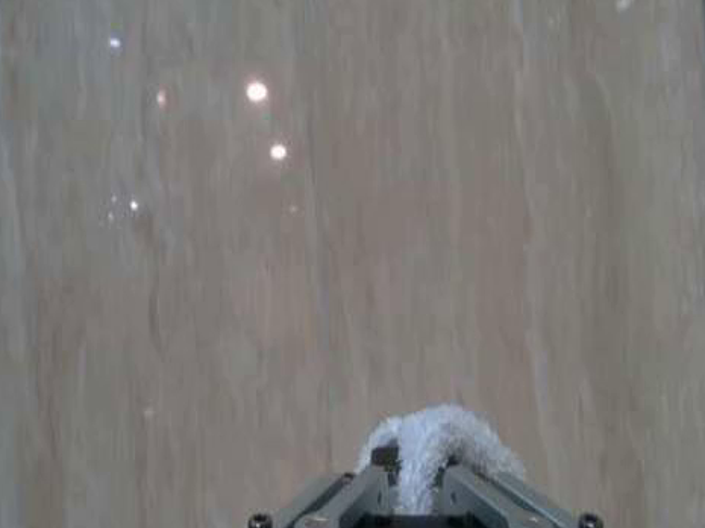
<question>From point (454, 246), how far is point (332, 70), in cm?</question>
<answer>~9.6cm</answer>
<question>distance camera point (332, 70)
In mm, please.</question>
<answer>About 271mm from the camera.</answer>
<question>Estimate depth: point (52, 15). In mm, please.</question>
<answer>Around 271mm.</answer>
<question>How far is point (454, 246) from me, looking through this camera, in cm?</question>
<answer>Approximately 26.4cm.</answer>
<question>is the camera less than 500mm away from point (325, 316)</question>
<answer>yes</answer>
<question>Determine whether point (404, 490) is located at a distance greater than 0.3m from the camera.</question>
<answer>no</answer>
